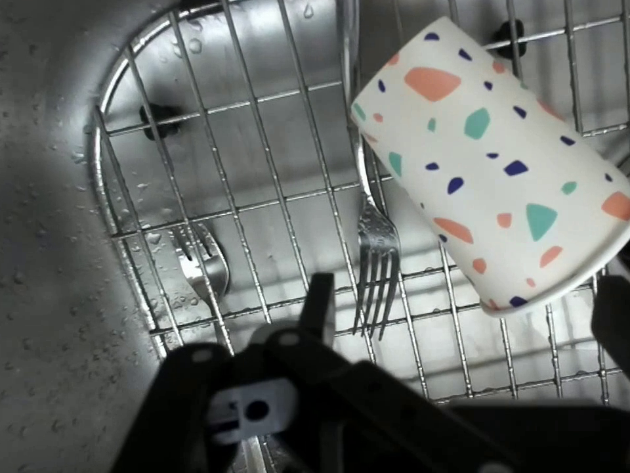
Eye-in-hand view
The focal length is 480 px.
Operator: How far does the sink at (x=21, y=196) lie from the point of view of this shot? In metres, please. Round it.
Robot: 0.23
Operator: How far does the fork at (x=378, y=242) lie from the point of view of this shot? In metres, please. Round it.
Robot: 0.27
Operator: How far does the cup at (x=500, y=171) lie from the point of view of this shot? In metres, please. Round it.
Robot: 0.18
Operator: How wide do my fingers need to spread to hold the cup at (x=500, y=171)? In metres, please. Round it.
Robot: 0.07
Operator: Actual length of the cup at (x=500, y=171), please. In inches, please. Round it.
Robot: 4
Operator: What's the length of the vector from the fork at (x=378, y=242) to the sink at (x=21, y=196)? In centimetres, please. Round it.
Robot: 18
